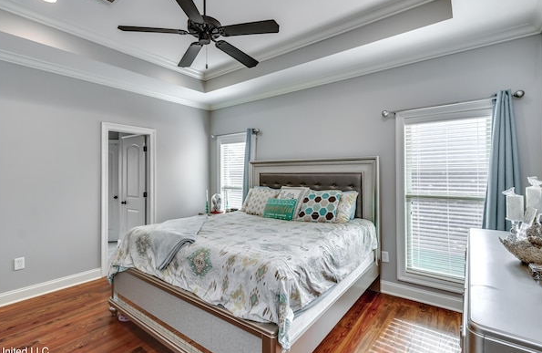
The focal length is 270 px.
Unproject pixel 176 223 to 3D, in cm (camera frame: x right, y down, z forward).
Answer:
(-91, 46, 260)

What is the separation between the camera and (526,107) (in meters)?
2.44

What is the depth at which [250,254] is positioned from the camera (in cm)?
171

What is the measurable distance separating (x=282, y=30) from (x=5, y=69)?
117 inches

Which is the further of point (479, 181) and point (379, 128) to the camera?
point (379, 128)

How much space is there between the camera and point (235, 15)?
2.66m

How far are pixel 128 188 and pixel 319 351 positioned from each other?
395cm

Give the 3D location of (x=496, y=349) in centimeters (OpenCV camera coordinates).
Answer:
(58, 44, 71)

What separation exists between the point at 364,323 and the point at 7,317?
337 cm

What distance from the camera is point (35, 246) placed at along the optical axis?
3010 mm

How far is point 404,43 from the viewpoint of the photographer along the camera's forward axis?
2.71 m

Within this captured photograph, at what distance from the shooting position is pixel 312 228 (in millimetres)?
2602

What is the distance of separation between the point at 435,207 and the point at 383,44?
1.74 meters

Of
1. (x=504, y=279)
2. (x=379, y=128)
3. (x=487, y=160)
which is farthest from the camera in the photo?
(x=379, y=128)

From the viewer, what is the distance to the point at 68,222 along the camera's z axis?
328 cm

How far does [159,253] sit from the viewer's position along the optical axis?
210cm

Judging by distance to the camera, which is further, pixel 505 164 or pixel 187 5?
pixel 505 164

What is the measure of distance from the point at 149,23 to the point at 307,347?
3.20 meters

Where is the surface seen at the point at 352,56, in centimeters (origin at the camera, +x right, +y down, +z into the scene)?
(88, -129, 298)

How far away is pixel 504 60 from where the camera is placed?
101 inches

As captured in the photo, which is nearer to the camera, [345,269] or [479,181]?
[345,269]

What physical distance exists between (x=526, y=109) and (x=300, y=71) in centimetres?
221

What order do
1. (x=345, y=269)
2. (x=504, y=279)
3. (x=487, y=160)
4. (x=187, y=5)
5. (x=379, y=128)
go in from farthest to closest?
(x=379, y=128), (x=487, y=160), (x=345, y=269), (x=187, y=5), (x=504, y=279)
